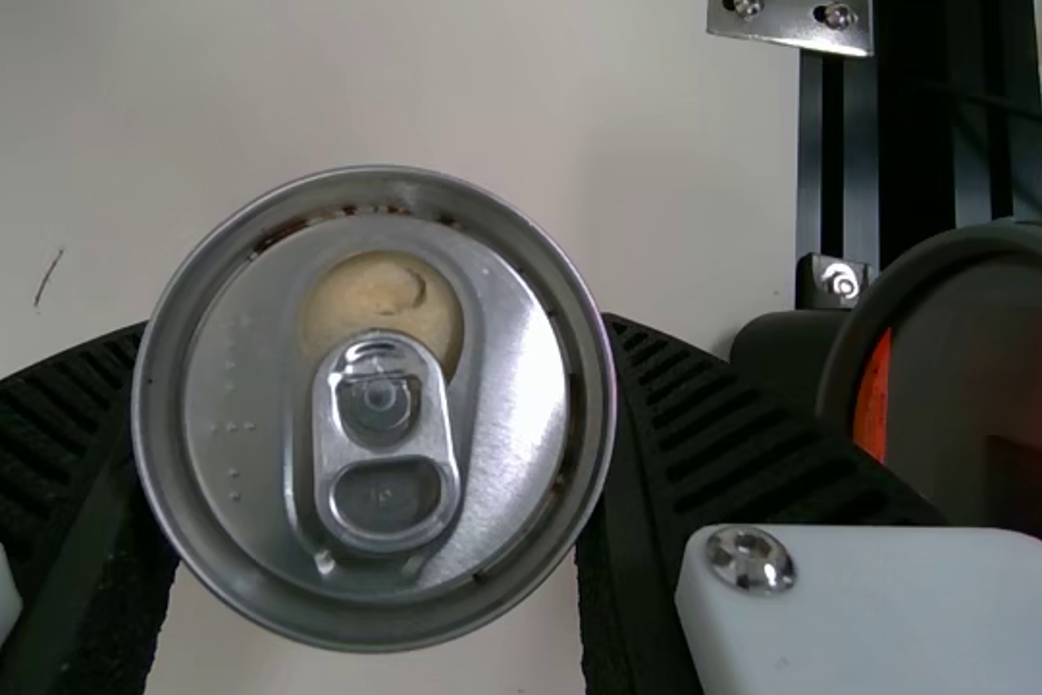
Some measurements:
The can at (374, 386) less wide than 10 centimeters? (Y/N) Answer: Y
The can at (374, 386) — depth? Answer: 9.4 centimeters
